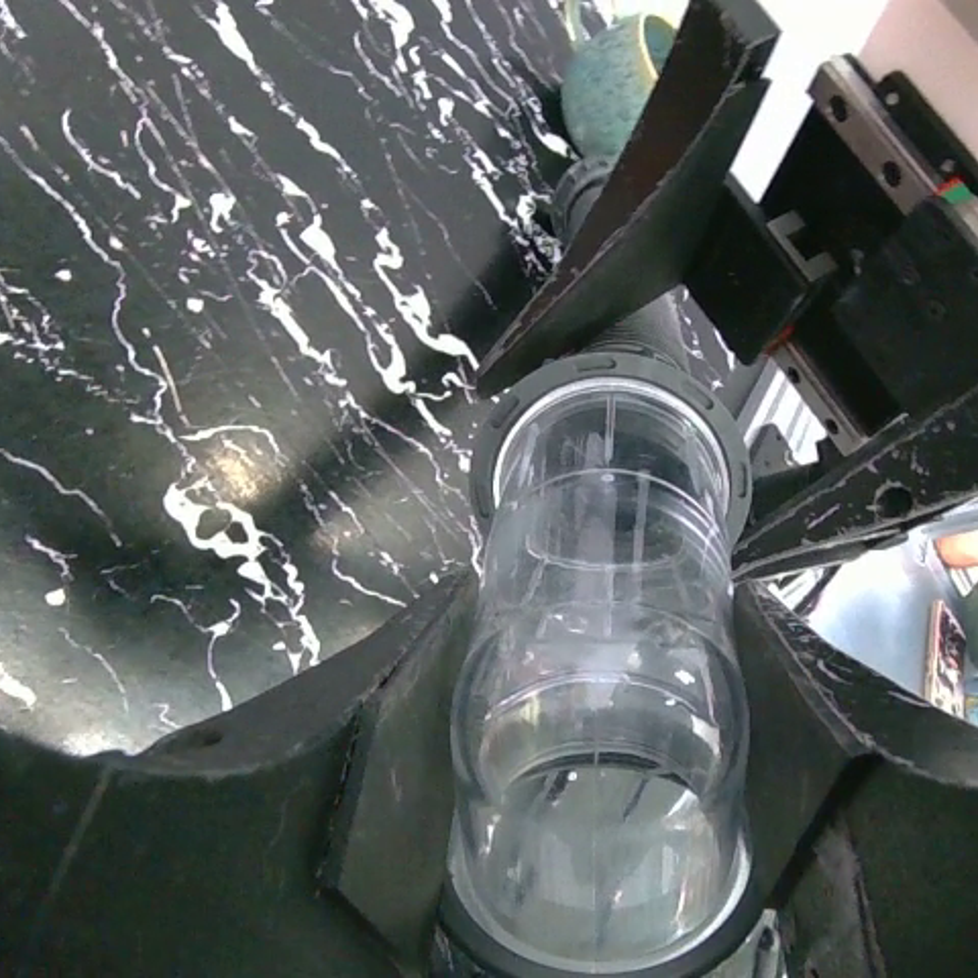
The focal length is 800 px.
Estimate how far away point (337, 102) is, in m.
0.43
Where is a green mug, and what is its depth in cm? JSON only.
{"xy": [618, 62], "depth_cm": 54.1}
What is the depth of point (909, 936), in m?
0.07
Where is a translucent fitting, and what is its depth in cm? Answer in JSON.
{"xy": [600, 708], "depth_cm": 10.6}
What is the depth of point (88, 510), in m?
0.29
